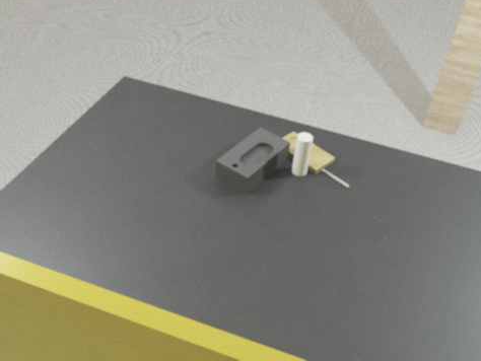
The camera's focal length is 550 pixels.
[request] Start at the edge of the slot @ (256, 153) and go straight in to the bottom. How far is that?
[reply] 0.01 m
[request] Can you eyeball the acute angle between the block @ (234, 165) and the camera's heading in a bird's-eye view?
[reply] 34 deg
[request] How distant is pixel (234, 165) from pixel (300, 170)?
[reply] 0.13 m
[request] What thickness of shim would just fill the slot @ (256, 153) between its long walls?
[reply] 0.04 m
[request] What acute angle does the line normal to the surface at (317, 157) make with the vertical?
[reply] 0 deg
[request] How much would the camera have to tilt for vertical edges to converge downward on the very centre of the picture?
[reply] 48 deg
